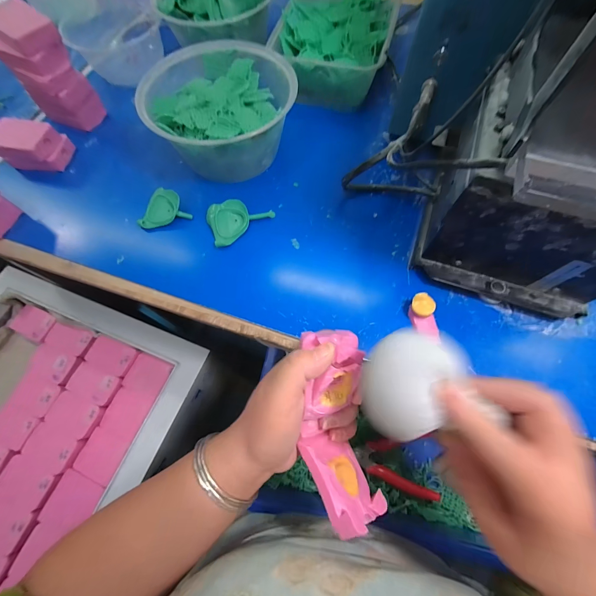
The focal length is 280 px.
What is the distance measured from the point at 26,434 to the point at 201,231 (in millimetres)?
390

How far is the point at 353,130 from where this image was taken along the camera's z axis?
385mm

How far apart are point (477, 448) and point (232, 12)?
1.703 feet

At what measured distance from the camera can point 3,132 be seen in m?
0.33

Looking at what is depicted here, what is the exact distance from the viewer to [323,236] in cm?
31.7

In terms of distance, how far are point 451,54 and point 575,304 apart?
0.26 metres

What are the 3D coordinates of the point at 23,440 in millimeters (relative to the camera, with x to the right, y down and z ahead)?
(-384, 200, 398)

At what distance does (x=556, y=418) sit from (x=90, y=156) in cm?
53.5

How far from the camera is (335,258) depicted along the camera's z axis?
308 millimetres

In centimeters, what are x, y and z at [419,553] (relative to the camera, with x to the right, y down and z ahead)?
(11.4, 24.1, 26.8)

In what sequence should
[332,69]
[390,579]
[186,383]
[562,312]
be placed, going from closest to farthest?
[390,579] → [562,312] → [332,69] → [186,383]

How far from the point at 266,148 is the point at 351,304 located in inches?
7.86

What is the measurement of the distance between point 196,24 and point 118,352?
1.542 ft

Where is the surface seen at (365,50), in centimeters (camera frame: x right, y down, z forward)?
(8.5, -31.1, 35.9)

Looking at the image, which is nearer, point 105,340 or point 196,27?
point 196,27

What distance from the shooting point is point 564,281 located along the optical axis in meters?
0.24

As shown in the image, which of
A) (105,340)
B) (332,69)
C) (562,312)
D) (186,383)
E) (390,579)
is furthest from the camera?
(105,340)

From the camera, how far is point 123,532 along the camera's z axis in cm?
21.4

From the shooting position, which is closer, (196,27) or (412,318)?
(412,318)

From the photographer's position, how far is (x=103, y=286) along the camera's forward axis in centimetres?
30.0

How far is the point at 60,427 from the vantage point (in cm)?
40.4

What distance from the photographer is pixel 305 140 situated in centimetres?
38.0

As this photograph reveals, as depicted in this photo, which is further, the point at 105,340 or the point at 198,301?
the point at 105,340
